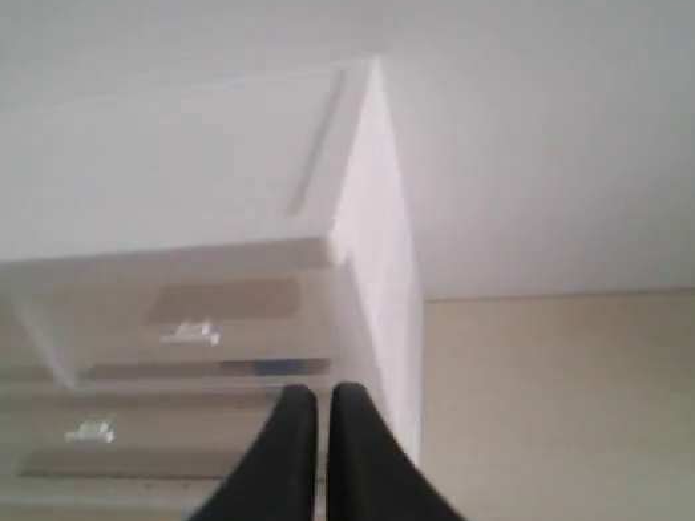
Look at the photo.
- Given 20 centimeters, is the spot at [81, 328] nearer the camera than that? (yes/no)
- No.
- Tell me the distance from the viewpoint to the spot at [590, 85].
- ~46.7 centimeters.
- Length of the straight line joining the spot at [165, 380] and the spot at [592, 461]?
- ~27.9 centimeters.
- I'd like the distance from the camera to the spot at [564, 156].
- ~50.1 centimeters.
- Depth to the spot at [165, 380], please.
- ~36.7 centimeters.
